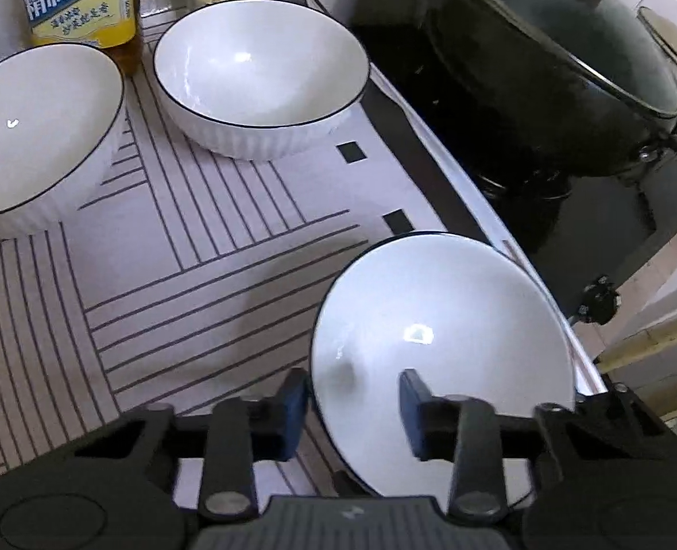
[request] i need the depth for the spot at pixel (x=376, y=162)
(in millimetres)
[reply] Roughly 272 mm.
[request] Give me the direct distance from the spot at pixel (x=671, y=241) to the spot at pixel (x=483, y=302). (in millimetres)
[reply] Roughly 614 mm.
[request] Could you check if the spot at pixel (x=483, y=302) is closer to the camera than 100 mm? True or false?
[reply] False.
[request] What's the z-distance of the spot at pixel (x=376, y=98) from the camera (millimetres)?
[reply] Roughly 296 mm.
[request] I want to know how far the spot at pixel (x=594, y=339) is from the spot at pixel (x=101, y=287). (in millimetres)
[reply] Roughly 488 mm.
[request] Compute the norm of the vector from the spot at pixel (x=376, y=162) to the spot at pixel (x=376, y=98). (in millimetres)
[reply] Roughly 62 mm.
